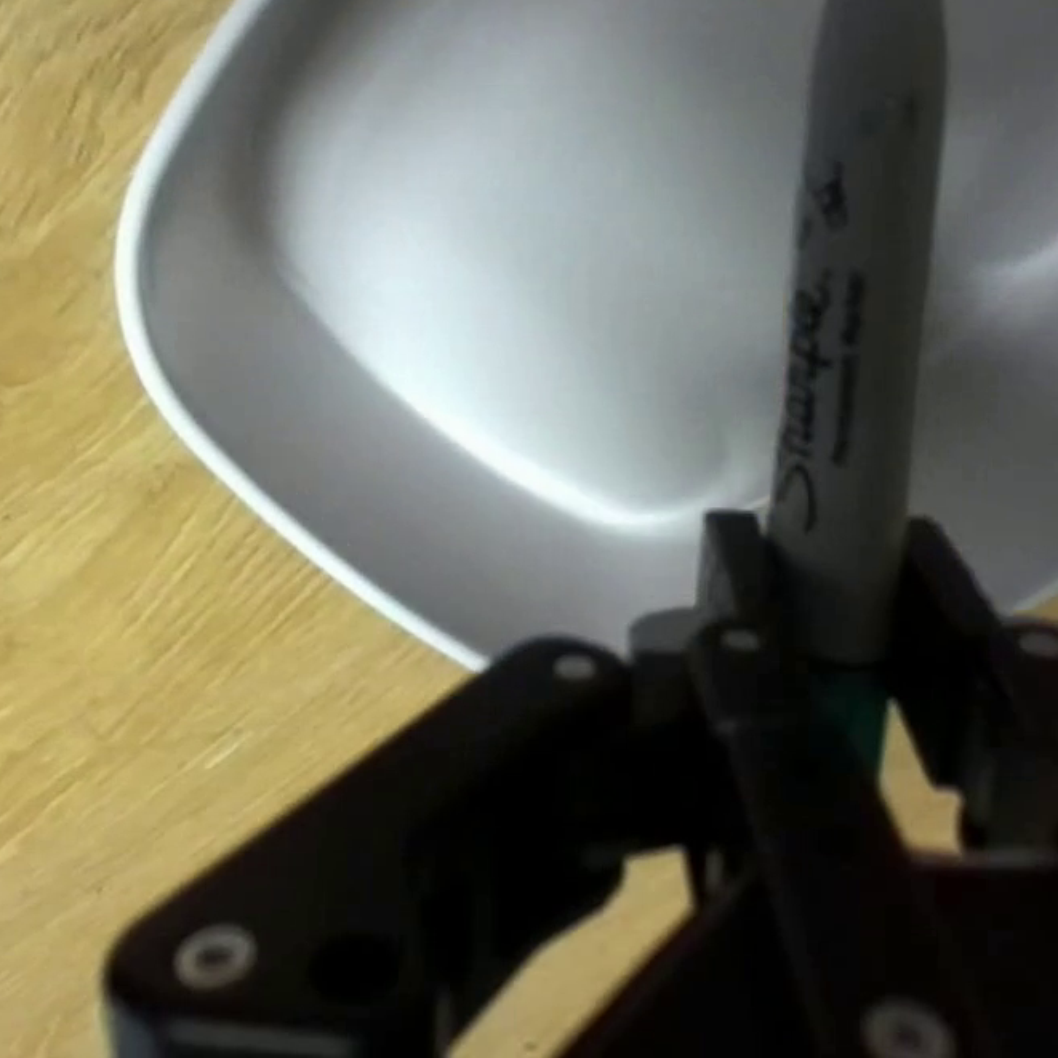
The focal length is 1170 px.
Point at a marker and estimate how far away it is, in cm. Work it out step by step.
Position in the image: (866, 322)
Endpoints: (791, 303), (922, 316)
Size in pixels = √((922 - 791)² + (316 - 303)²) = 132 px
Physical size ≈ 1.6 cm
Distance from the camera = focal length × physical size / size in pixels = 1170 × 1.6 / 132 = 14.2 cm
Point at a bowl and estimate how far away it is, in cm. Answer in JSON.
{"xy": [514, 224], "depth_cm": 24.5}
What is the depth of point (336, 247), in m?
0.242
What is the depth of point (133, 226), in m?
0.176
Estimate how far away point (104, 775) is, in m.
0.331
